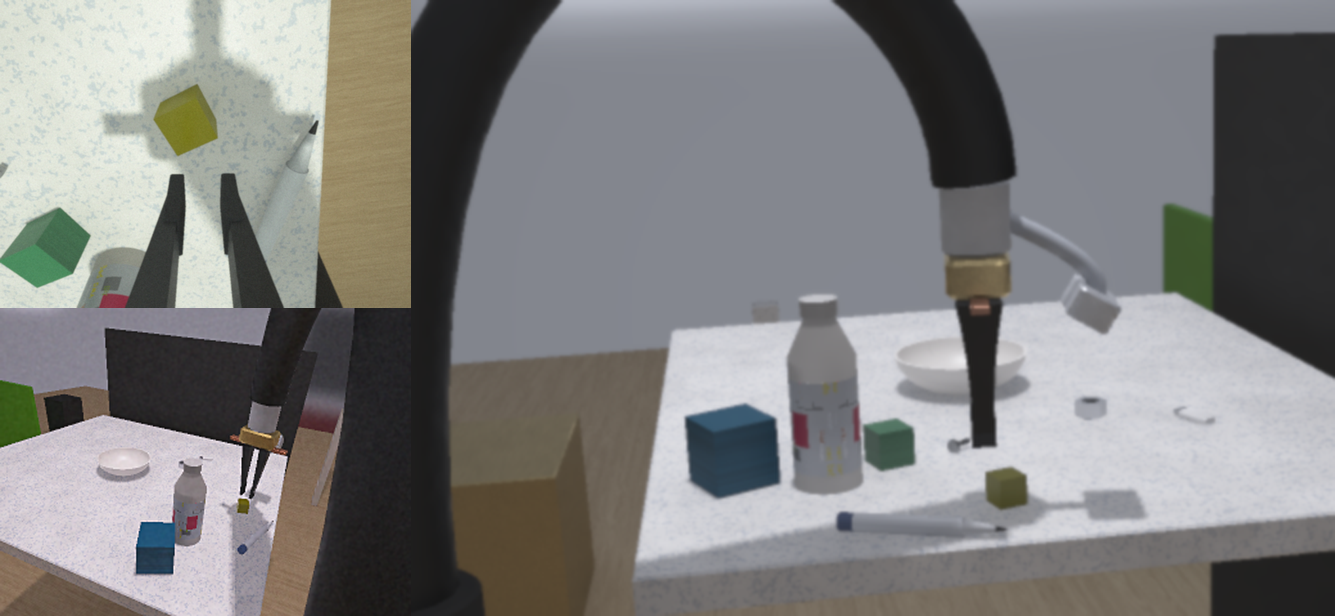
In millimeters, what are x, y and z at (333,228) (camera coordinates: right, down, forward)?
(732, 424, 1523)

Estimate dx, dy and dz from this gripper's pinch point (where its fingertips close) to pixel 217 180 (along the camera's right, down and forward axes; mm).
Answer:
(9, 2, 60)

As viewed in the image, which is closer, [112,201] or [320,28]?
[320,28]

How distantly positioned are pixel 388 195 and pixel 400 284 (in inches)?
33.44

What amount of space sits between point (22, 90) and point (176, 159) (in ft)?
0.300

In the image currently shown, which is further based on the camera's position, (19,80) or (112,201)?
(112,201)

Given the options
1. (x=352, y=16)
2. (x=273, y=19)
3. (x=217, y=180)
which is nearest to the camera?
(x=273, y=19)

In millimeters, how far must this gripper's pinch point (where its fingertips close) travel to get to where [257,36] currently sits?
79

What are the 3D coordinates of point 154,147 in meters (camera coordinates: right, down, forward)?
(-0.031, -0.004, 0.162)

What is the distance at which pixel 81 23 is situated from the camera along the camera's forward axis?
127mm

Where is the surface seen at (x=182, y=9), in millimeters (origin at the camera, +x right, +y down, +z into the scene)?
(-11, -67, 124)

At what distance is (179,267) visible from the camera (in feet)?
0.723

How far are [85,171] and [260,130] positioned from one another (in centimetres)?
11.3

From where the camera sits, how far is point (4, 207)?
0.186 metres

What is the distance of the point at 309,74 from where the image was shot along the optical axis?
0.139 meters

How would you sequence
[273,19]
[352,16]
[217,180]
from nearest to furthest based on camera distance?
[273,19], [217,180], [352,16]

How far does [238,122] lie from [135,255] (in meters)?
0.130

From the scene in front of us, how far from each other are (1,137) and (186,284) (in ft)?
0.580

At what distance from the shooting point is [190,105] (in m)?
0.123

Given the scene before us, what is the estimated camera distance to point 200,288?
235 millimetres

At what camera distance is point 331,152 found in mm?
1266

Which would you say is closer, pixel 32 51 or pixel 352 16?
pixel 32 51

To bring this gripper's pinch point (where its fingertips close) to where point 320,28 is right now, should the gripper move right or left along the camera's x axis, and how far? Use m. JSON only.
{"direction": "right", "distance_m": 0.057}

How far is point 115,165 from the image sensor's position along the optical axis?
6.63 inches

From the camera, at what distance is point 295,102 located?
147 mm

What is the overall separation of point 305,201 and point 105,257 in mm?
153
